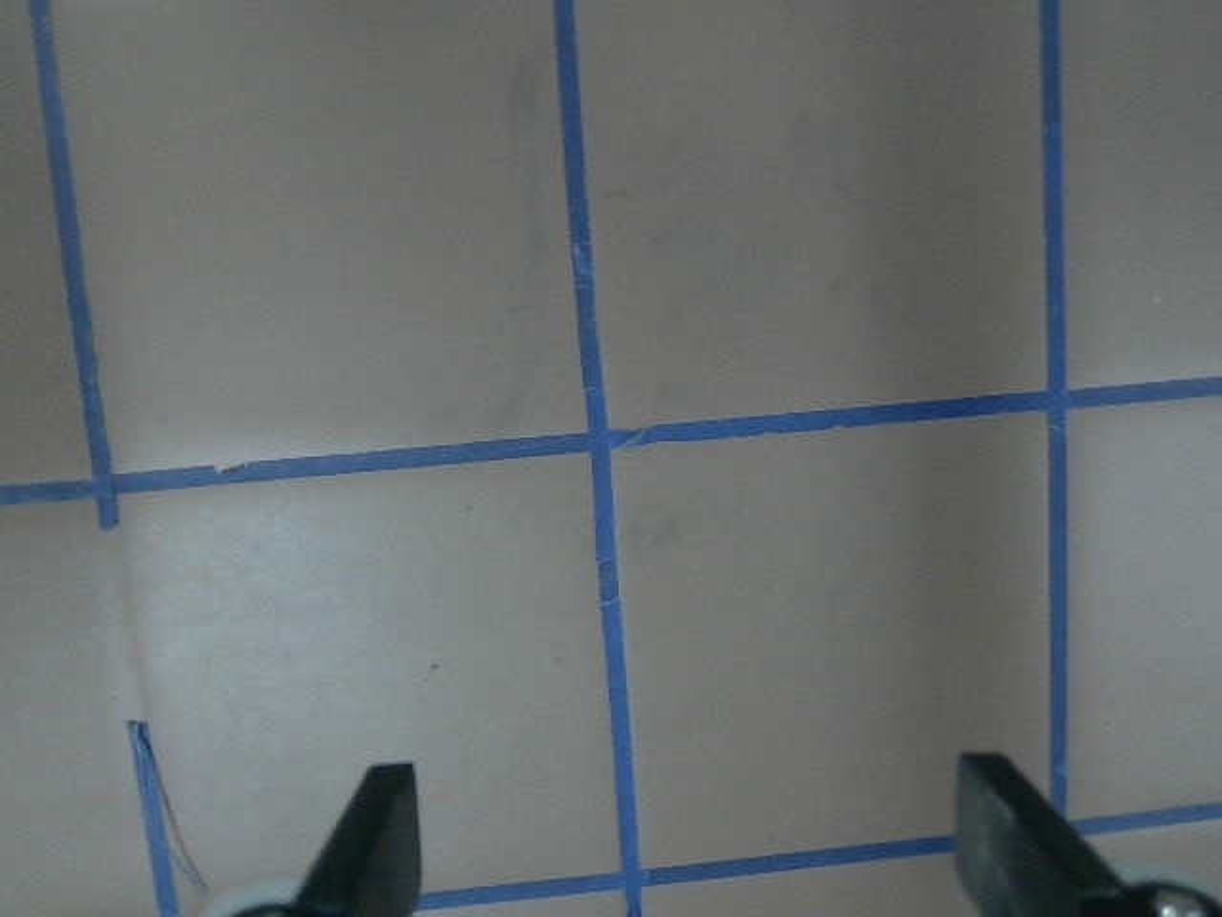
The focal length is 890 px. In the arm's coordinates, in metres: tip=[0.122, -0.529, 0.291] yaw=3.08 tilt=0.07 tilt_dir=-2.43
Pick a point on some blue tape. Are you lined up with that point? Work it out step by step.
Blue tape: pixel (100, 447)
Going straight down, the gripper lands at: (612, 535)
Error right in the picture ≈ -0.253 m
Error up in the picture ≈ 0.052 m
Picture right, in the arm's axes = (cos(yaw), sin(yaw)) = (cos(3.08), sin(3.08)) = (-0.998, 0.062)
Picture up, in the arm's axes = (-sin(yaw), cos(yaw)) = (-0.062, -0.998)
Move = error right × picture right + error up × picture up = -0.253 × (-0.998, 0.062) + 0.052 × (-0.062, -0.998) = (0.249, -0.068) m
Target = tip + move = (0.122, -0.529) + (0.249, -0.068) = (0.371, -0.597) m
Distance to move = √(0.249² + (-0.068)²) = 0.258 m
Lined up (within 0.02 m)? 0.258 ≥ 0.02, so no
